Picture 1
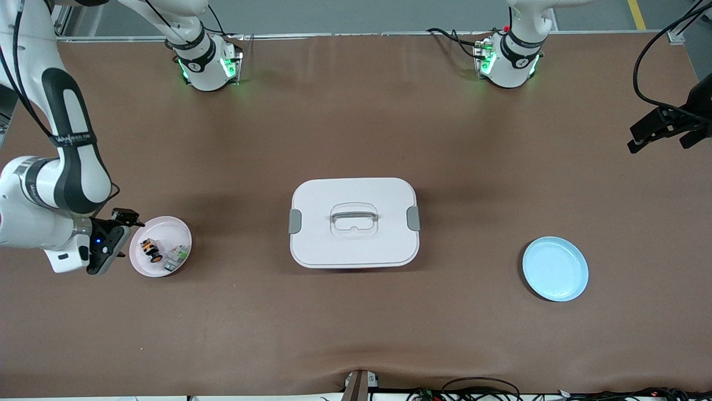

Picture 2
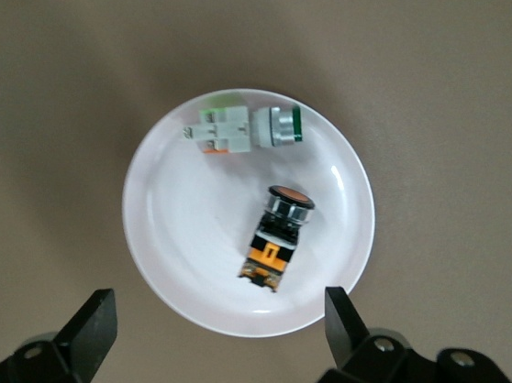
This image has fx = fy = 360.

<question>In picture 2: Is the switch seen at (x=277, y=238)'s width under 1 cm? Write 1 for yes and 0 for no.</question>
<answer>0</answer>
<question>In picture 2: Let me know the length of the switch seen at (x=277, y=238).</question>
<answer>around 7.1 cm</answer>
